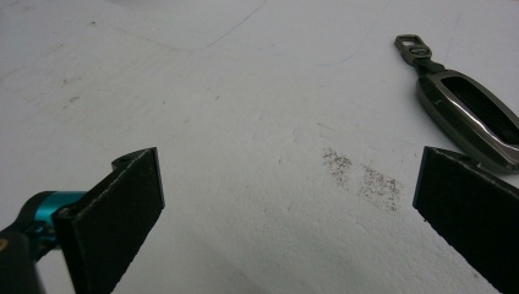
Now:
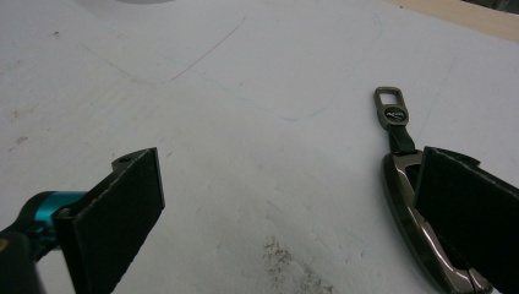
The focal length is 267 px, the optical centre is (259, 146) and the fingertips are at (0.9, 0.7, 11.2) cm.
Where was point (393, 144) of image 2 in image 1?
[423, 70]
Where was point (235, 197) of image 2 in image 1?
[287, 123]
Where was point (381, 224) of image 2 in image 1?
[426, 131]
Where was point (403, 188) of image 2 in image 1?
[443, 93]
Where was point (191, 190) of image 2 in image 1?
[244, 121]
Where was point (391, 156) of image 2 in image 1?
[424, 76]
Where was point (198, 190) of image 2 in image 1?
[251, 121]
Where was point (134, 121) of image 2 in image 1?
[178, 78]
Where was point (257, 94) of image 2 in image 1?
[290, 50]
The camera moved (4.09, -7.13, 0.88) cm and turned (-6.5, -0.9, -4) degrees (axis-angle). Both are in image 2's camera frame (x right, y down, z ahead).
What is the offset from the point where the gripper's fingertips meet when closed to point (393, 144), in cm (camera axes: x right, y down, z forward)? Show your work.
Same point in image 1: (423, 70)
Lens distortion: small
Without the rotation = (423, 70) rotated by (6.5, 0.9, 4) degrees = (441, 48)
Parallax in y = 48 − 144 = -96 px
Pixels from centre = 48 − 146 = -98 px
Depth = (focal length × move down − pixels from centre × move ahead) ÷ parallax = (267 × (-7.13) − (-98) × 0.88) ÷ (-96) = (-1903.71 − (-86.24)) ÷ (-96) = -1817.47 ÷ (-96) = 18.9 cm
Right of the camera = (x − centre x) × depth ÷ focal length = (393 − 259) × 18.9 ÷ 267 = 9.5 cm
Down from the camera = (y − centre y) × depth ÷ focal length = (144 − 146) × 18.9 ÷ 267 = -0.1 cm
From the fingertips = (right, down, depth) − fingertips = (9.5, -0.1, 18.9) − (0.9, 0.7, 11.2) = (8.6, -0.8, 7.7) cm
Between the fingers? no
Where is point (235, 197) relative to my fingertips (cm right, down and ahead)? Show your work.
Same point in image 1: (287, 123)
Lens distortion: small
Without the rotation = (287, 123) rotated by (6.5, 0.9, 4) degrees = (294, 94)
Parallax in y = 94 − 197 = -103 px
Pixels from centre = 94 − 146 = -52 px
Depth = (focal length × move down − pixels from centre × move ahead) ÷ parallax = (267 × (-7.13) − (-52) × 0.88) ÷ (-103) = (-1903.71 − (-45.76)) ÷ (-103) = -1857.95 ÷ (-103) = 18.0 cm
Right of the camera = (x − centre x) × depth ÷ focal length = (235 − 259) × 18.0 ÷ 267 = -1.6 cm
Down from the camera = (y − centre y) × depth ÷ focal length = (197 − 146) × 18.0 ÷ 267 = 3.4 cm
From the fingertips = (right, down, depth) − fingertips = (-1.6, 3.4, 18.0) − (0.9, 0.7, 11.2) = (-2.5, 2.7, 6.8) cm
Between the fingers? no
